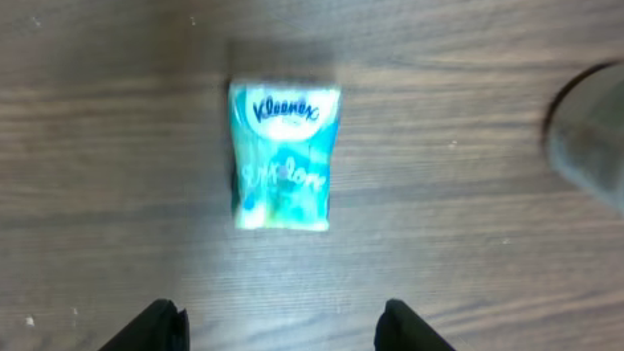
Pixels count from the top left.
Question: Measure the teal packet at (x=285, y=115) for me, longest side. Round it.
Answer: The true length of the teal packet at (x=285, y=115), not its pixel size, is 3 in.

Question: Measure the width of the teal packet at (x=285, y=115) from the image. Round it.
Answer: The teal packet at (x=285, y=115) is roughly 2 in across.

